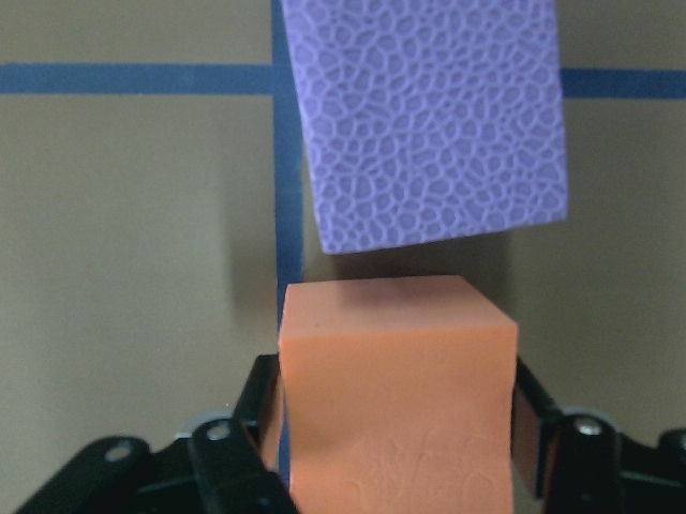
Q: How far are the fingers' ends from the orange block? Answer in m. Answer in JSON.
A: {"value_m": 0.036}
